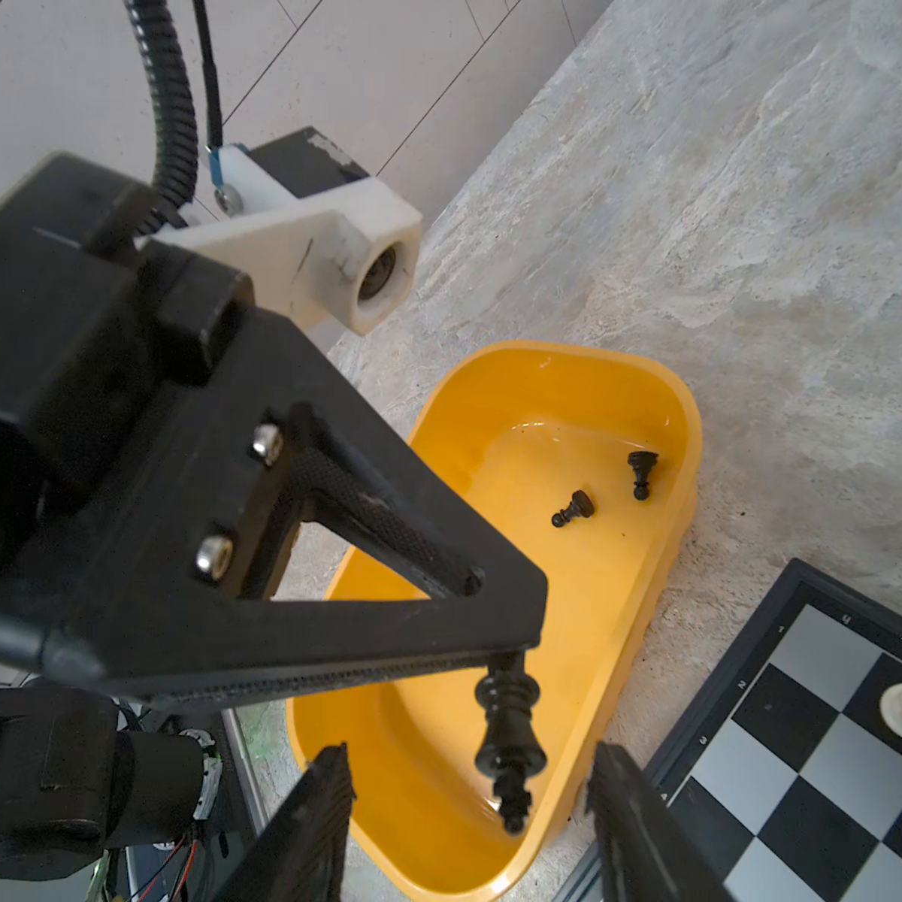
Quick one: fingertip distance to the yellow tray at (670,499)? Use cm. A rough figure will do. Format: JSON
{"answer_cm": 15}
